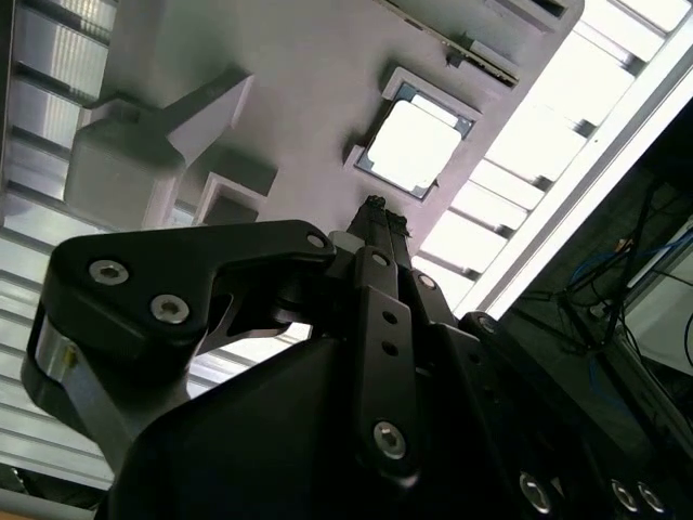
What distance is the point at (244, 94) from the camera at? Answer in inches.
Approximately 9.6 inches.

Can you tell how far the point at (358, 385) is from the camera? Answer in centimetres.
Approximately 7.1 centimetres.

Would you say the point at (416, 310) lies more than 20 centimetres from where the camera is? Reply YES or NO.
NO.

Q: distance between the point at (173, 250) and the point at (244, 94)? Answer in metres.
Approximately 0.183 metres.

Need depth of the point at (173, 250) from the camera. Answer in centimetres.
Approximately 8.6 centimetres.

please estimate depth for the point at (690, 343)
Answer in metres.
Approximately 1.261 metres.

